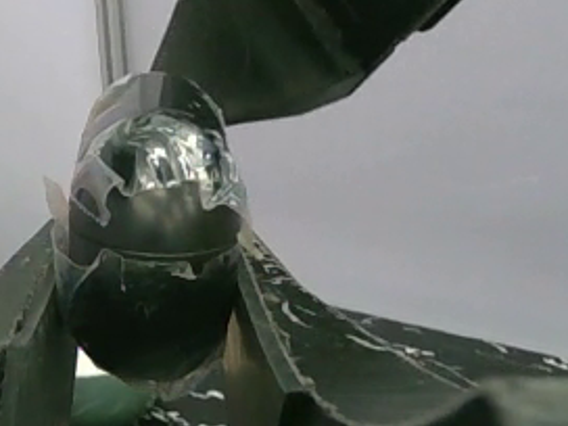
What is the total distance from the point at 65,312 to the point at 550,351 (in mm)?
783

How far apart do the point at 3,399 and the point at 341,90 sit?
0.624ft

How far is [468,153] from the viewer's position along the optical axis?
867 millimetres

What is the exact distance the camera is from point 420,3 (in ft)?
0.744

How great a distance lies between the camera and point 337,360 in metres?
0.087

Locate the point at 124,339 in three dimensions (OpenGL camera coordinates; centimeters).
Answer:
(-2.1, -1.7, -10.7)

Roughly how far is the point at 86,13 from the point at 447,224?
49.5 centimetres

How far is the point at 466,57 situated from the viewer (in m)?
0.836

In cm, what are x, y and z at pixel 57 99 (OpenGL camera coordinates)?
(-27.6, 13.8, -96.0)

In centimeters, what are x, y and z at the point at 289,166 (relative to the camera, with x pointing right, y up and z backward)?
(0.4, 5.6, -96.3)

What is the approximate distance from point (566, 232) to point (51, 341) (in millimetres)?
810

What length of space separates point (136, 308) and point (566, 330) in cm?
83.1

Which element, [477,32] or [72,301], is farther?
[477,32]

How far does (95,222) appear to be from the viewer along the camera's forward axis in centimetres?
10.3

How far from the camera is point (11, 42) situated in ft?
2.872

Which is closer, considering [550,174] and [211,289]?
[211,289]

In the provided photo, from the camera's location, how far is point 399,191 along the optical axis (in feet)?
2.992

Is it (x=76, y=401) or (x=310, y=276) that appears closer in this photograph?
(x=76, y=401)

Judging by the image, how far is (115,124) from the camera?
4.33 inches

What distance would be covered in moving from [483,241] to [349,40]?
67.1cm

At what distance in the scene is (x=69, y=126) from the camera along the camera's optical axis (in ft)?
3.243

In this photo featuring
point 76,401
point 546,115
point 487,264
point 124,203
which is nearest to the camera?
point 124,203

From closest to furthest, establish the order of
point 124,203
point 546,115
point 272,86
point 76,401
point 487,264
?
point 124,203 < point 272,86 < point 76,401 < point 546,115 < point 487,264
